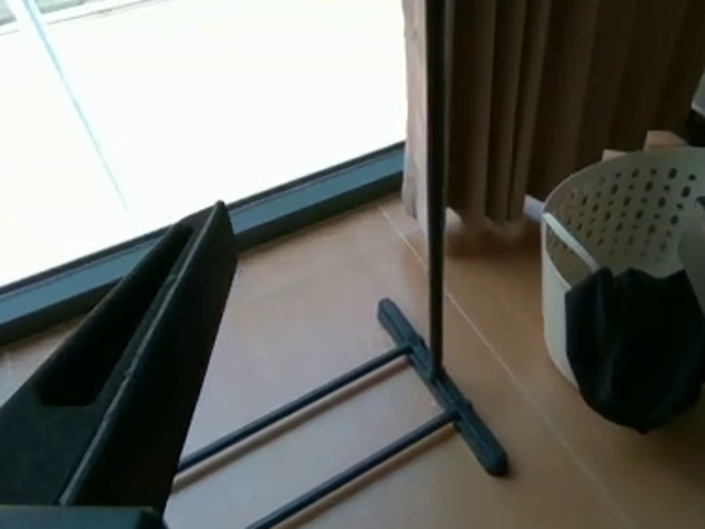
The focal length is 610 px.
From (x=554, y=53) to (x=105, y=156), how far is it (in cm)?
88.7

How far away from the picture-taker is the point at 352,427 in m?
1.118

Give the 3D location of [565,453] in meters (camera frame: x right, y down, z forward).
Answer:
(0.373, 0.331, 1.043)

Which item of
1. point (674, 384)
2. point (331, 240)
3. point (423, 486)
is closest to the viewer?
point (674, 384)

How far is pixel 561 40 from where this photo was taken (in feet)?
3.640

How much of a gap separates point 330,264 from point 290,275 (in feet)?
0.289

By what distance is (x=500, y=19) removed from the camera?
1030 mm

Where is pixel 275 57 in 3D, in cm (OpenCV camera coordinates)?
(-14.9, -41.2, 122.4)

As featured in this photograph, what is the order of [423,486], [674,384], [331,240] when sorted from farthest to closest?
[331,240] → [423,486] → [674,384]

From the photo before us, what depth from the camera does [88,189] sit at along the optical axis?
1266 mm

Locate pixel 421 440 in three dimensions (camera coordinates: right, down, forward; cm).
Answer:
(12.5, 31.2, 108.6)

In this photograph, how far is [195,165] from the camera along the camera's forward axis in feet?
4.342

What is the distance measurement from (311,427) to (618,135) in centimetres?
101.6

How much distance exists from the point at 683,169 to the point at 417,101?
19.95 inches

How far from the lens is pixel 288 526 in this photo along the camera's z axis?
1019 mm

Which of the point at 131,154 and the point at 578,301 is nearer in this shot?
the point at 578,301

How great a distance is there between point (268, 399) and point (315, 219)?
0.448 m

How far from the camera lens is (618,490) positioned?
3.259 ft

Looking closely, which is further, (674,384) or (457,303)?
(457,303)

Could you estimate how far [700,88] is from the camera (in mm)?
1482

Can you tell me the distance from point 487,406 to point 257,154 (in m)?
0.723

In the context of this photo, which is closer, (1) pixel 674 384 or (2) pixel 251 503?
(1) pixel 674 384

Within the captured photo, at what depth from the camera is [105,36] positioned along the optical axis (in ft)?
3.565
